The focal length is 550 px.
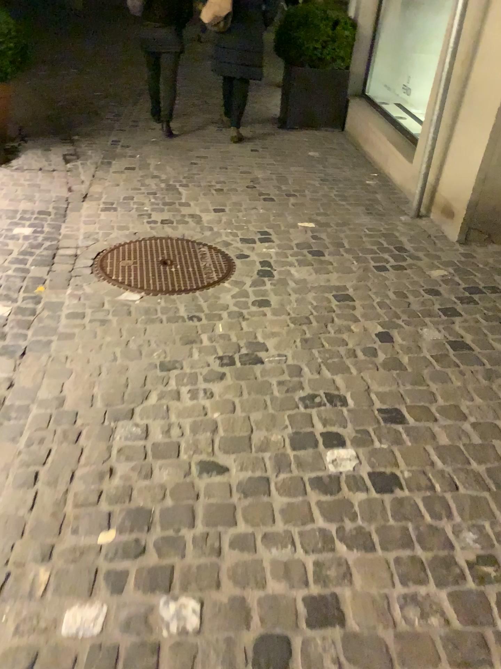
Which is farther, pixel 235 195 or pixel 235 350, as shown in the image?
pixel 235 195

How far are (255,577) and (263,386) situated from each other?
763 mm

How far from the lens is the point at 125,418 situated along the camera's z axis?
184 centimetres

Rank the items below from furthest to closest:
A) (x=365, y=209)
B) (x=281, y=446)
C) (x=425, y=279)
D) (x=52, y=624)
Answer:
1. (x=365, y=209)
2. (x=425, y=279)
3. (x=281, y=446)
4. (x=52, y=624)

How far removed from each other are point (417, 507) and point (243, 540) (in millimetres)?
508

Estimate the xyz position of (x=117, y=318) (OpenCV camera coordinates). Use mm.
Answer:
(-574, -37, 2391)

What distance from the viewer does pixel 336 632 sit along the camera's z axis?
48.9 inches

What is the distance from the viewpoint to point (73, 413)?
6.08 feet

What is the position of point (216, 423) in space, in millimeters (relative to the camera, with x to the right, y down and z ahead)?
(-109, 318, 1825)

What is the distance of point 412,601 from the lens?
4.28 feet

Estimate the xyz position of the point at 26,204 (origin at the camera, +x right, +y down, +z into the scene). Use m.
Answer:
(-1.44, -0.79, 3.55)

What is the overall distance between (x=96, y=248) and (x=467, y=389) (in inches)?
80.4

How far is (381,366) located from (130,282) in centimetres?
128

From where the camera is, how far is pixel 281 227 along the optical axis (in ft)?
11.3

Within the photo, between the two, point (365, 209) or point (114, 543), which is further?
point (365, 209)

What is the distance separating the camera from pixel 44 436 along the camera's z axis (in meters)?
1.76

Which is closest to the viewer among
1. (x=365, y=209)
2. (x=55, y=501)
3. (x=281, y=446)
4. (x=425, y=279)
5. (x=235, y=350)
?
(x=55, y=501)

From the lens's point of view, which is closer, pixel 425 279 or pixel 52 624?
pixel 52 624

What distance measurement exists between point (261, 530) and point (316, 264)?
180cm

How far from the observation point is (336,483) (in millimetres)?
1615

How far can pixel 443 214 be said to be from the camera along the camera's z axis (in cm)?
341

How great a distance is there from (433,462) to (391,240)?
1909 millimetres

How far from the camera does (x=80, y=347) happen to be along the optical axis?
2.19m
